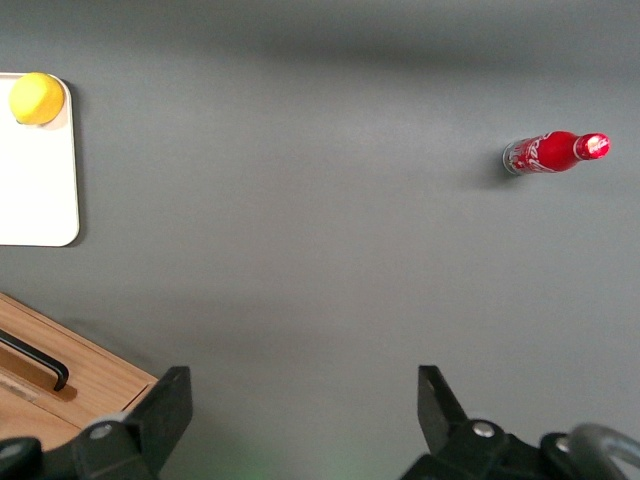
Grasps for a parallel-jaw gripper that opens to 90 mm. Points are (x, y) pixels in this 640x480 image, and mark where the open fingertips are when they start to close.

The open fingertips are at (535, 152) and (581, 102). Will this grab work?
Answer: No

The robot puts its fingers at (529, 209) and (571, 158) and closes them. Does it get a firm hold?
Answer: No

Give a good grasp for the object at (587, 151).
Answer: [[572, 127], [575, 170]]

